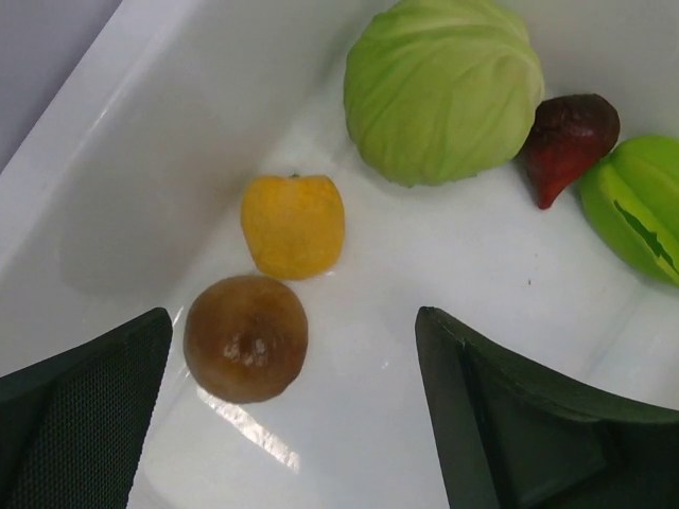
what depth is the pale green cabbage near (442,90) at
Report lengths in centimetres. 20.7
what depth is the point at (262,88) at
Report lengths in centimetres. 22.1
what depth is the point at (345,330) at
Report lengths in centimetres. 28.3
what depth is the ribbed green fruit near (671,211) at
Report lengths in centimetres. 23.8
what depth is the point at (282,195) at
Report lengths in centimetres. 23.4
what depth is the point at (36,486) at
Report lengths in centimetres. 7.4
